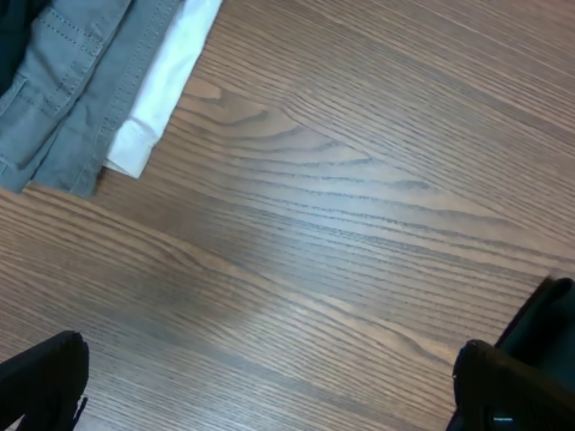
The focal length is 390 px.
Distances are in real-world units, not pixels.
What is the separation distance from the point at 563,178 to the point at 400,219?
0.154m

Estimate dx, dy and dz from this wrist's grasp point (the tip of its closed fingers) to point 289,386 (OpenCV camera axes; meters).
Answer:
(0.005, 0.107, 0.225)

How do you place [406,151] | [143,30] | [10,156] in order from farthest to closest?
[406,151], [143,30], [10,156]

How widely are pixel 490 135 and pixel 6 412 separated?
0.366m

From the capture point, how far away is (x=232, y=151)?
0.310 m

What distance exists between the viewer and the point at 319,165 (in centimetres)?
31.9

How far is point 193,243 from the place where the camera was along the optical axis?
0.307 metres

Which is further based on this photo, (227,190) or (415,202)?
(415,202)

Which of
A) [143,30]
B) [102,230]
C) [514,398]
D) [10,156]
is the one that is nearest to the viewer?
[514,398]

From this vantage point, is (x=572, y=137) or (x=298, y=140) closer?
(x=298, y=140)

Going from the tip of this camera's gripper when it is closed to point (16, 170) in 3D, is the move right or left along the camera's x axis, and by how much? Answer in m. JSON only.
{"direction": "left", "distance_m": 0.162}

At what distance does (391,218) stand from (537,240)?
0.135m

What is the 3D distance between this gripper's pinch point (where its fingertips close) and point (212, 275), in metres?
0.222

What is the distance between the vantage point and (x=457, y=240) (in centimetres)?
33.6

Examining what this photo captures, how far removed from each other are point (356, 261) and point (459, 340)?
0.115m

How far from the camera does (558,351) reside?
34.0cm

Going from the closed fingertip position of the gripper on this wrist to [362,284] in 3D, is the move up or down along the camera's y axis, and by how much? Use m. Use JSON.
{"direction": "down", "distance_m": 0.023}

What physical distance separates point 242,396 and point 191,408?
0.042 meters

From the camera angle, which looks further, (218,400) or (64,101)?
(218,400)

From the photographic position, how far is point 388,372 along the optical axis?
1.084 feet

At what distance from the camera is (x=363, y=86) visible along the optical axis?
0.322 m

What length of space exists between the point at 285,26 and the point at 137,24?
117 mm

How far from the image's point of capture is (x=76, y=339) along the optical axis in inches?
3.54

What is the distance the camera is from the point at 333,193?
321mm

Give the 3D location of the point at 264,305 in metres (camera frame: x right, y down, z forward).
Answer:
(-0.019, 0.073, 0.316)

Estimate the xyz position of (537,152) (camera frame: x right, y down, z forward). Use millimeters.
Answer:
(217, -55, 344)

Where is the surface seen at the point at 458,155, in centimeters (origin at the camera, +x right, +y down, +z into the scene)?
(14.5, -5.1, 33.4)
